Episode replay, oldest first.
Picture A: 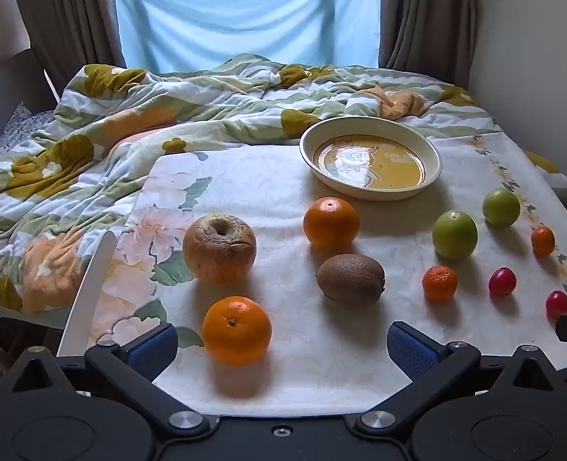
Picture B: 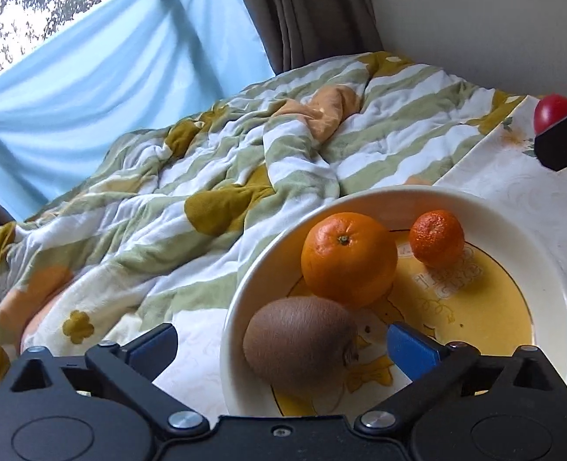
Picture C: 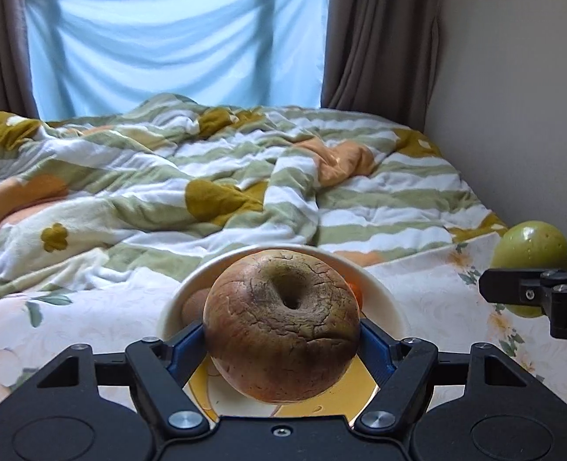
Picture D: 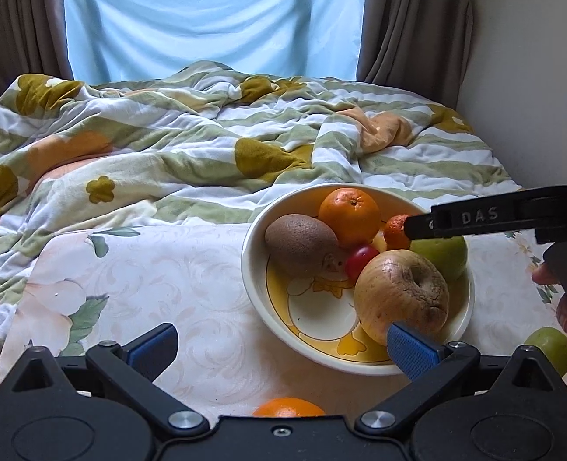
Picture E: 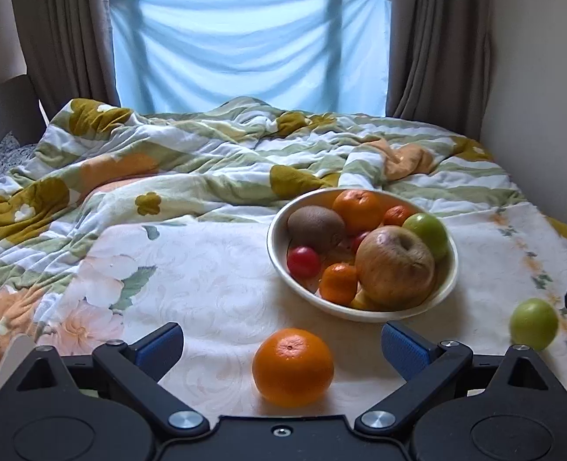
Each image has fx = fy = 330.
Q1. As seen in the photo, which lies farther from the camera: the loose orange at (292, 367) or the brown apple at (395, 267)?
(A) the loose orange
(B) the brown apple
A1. B

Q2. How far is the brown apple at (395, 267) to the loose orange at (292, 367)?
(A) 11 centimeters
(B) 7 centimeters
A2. A

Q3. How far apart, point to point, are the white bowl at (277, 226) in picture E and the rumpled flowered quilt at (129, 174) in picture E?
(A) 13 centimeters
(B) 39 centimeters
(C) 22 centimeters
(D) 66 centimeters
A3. D

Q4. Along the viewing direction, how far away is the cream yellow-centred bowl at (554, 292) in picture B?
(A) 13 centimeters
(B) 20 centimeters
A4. A

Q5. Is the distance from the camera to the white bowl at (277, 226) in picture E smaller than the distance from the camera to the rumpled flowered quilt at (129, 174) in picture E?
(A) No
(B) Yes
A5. B

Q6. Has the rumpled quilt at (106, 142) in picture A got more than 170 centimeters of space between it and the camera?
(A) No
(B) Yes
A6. A

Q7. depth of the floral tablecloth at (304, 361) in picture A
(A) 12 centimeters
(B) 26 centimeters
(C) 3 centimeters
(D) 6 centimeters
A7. B

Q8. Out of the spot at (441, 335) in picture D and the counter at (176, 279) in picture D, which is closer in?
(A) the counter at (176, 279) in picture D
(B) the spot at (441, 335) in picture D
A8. B

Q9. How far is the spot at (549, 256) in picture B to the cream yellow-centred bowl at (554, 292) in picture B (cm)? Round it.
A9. 2 centimeters

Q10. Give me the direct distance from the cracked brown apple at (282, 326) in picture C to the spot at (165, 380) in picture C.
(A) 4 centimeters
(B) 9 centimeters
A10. A

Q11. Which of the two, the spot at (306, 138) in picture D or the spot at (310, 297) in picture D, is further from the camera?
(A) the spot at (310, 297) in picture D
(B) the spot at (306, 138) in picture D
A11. B

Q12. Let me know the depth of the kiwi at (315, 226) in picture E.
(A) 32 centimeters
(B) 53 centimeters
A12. A

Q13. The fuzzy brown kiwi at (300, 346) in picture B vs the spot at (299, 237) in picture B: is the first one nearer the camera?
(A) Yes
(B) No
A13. A

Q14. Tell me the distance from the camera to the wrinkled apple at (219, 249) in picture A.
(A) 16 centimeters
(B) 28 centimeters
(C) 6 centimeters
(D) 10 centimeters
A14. B

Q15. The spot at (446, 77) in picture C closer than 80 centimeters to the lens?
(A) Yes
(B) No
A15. B

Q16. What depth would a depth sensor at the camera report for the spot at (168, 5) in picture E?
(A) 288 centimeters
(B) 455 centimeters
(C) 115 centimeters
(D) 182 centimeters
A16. C

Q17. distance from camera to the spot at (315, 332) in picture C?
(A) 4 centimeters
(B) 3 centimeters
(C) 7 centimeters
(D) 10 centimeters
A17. D

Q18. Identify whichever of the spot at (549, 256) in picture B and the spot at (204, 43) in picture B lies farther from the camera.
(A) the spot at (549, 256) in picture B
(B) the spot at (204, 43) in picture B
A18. B

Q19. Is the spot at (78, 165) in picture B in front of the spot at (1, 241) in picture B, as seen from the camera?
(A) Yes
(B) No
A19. B

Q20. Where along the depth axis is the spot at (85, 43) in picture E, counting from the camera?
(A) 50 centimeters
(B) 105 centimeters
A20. B

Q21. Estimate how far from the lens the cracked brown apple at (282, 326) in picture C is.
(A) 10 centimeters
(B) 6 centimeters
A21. A

